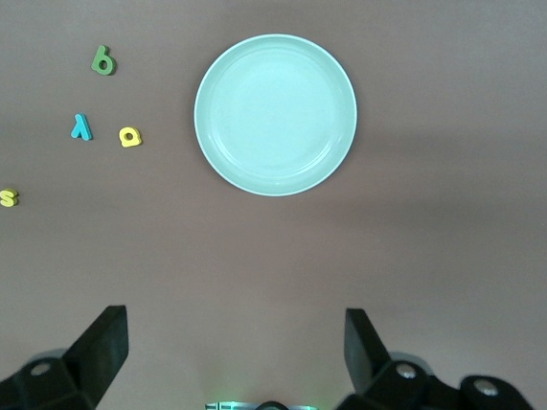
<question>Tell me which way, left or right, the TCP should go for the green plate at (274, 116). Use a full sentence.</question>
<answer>Relative to the gripper, the green plate at (274, 116) is on the right.</answer>
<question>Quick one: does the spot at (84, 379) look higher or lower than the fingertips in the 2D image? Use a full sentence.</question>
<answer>The spot at (84, 379) is lower in the 2D image.</answer>
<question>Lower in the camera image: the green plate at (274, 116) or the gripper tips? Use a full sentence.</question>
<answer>The gripper tips are lower in the camera image.</answer>
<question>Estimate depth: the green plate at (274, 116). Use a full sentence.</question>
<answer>From where the picture was taken, the green plate at (274, 116) is about 0.474m away.</answer>
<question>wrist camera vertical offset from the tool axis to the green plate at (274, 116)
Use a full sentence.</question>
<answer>The up/down move of the end effector in its own frame that lines it up with the green plate at (274, 116) is 0.106m up.</answer>
